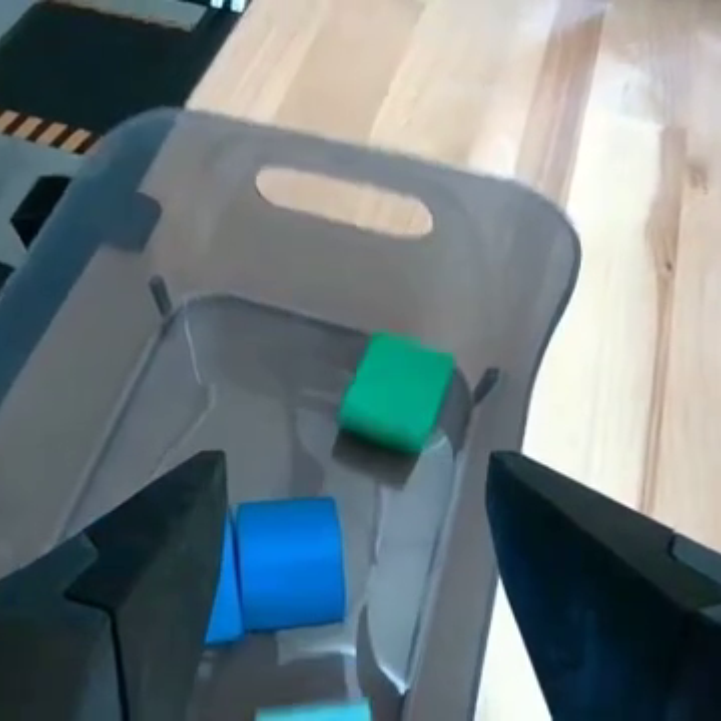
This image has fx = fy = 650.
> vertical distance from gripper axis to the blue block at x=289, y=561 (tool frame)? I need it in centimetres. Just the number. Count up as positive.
-6.0
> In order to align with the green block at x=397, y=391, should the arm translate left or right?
right
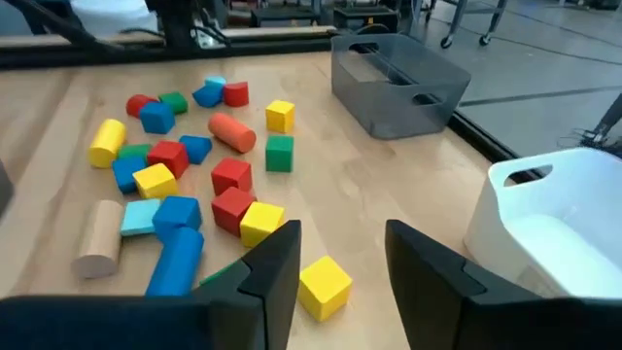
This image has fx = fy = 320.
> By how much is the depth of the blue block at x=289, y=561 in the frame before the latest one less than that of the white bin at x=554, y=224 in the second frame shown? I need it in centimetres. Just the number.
14.0
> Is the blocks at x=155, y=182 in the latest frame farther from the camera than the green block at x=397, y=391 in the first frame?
yes
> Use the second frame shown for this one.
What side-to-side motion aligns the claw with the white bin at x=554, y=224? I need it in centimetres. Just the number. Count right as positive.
23.7
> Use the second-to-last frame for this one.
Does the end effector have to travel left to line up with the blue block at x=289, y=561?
yes
